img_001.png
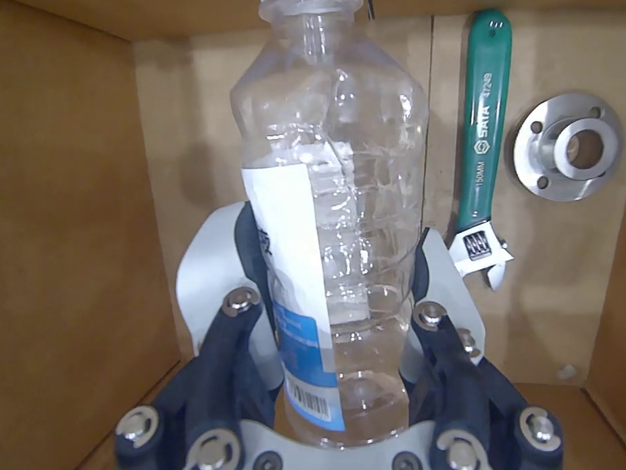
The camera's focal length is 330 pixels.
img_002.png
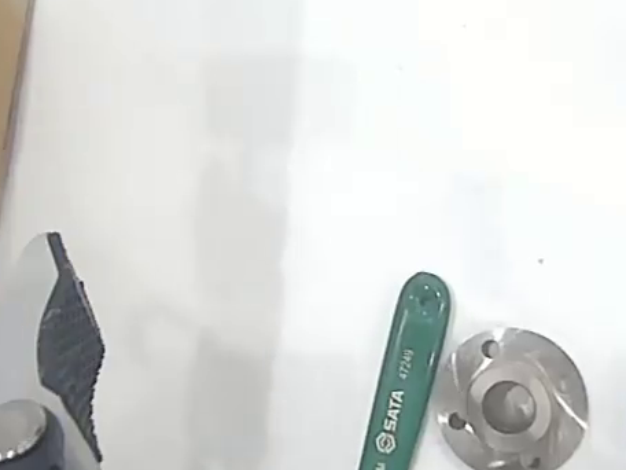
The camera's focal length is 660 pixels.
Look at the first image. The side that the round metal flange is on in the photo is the right.
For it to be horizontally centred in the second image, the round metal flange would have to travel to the left.
